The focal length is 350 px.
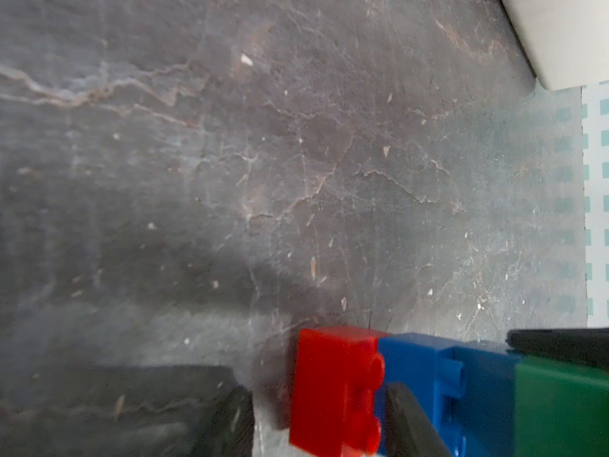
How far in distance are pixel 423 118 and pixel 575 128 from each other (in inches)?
22.00

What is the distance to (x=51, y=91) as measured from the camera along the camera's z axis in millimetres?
70

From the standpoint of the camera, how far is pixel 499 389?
9.8cm

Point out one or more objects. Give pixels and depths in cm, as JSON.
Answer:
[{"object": "red brick", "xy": [335, 392], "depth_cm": 10.1}, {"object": "dark green brick", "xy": [565, 440], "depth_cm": 8.1}]

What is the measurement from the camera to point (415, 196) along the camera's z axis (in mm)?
173

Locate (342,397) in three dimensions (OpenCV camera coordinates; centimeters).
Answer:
(1.1, 4.5, 10.0)

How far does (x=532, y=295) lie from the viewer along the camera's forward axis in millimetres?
331

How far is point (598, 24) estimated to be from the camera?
0.270 meters

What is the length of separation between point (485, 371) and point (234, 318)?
74 millimetres

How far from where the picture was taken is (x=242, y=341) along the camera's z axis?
10.0 cm

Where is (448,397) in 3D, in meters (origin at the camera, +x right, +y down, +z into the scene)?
(0.043, 0.047, 0.104)

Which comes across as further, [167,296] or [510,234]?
[510,234]

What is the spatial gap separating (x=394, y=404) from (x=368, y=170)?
8.6 centimetres

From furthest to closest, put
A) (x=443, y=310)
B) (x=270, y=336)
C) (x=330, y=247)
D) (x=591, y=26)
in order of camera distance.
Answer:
(x=591, y=26) > (x=443, y=310) > (x=330, y=247) > (x=270, y=336)

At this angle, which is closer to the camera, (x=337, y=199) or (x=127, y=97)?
(x=127, y=97)

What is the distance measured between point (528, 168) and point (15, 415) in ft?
1.280

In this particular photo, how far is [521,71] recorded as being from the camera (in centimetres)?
32.5

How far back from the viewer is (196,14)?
3.59 inches
